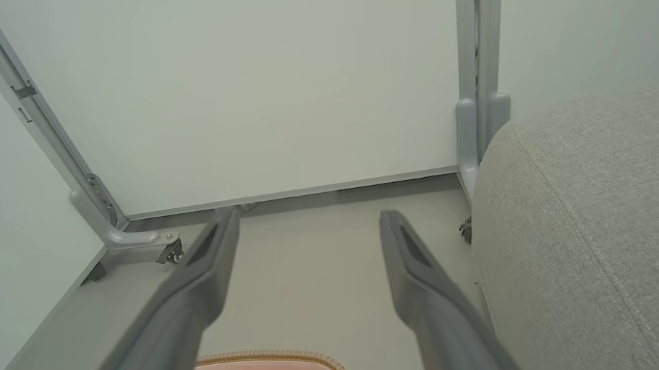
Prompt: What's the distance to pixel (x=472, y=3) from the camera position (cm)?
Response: 67.8 cm

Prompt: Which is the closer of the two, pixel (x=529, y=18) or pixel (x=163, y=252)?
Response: Pixel (x=529, y=18)

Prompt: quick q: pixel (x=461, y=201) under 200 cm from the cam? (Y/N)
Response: Y

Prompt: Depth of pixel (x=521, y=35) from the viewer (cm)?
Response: 70.1 cm

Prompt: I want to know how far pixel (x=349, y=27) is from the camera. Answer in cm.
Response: 70.5 cm

